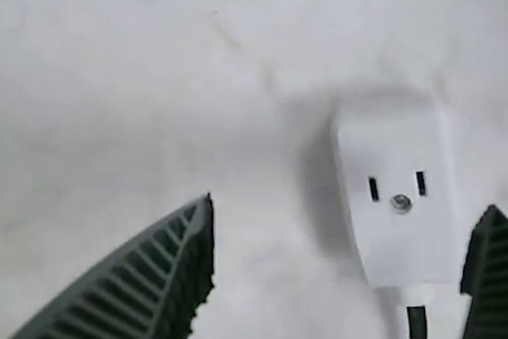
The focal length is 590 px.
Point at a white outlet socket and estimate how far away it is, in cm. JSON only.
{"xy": [396, 188], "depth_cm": 15.3}
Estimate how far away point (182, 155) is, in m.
0.16
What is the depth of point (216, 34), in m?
0.15
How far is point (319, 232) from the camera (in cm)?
16.4
